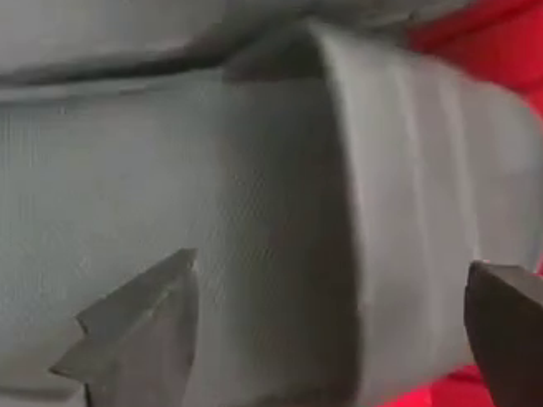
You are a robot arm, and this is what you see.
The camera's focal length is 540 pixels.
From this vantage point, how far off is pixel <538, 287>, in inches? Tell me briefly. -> Measured from the camera, pixel <538, 287> is 3 inches away.
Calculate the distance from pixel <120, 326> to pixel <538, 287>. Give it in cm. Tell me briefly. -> Pixel <120, 326> and pixel <538, 287> sit about 6 centimeters from each other.
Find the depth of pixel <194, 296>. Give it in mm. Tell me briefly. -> Seen from the camera, pixel <194, 296> lies at a depth of 101 millimeters.
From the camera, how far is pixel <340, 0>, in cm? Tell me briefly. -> The distance between the lens and pixel <340, 0> is 12 centimeters.
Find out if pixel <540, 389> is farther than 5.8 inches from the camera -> No
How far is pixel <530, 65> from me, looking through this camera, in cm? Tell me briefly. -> The estimated depth of pixel <530, 65> from the camera is 20 centimeters.
